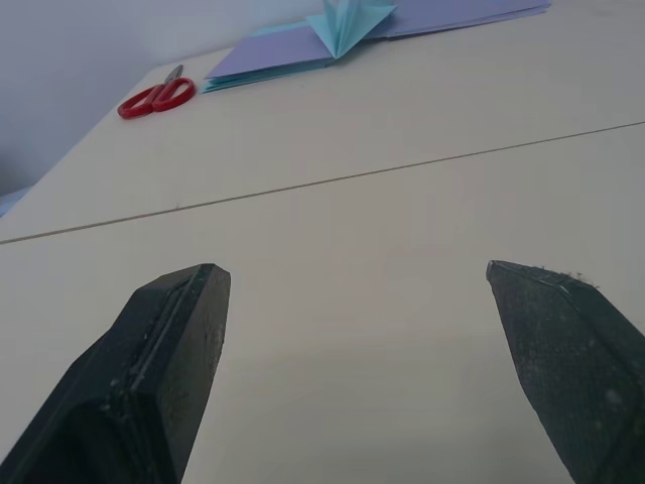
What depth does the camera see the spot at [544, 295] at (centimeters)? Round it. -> 7
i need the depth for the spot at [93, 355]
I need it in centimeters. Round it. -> 6
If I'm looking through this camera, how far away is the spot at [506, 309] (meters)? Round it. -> 0.09
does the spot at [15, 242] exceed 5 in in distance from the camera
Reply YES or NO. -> YES
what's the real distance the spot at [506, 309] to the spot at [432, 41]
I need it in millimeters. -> 423
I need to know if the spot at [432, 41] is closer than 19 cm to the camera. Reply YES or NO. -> NO
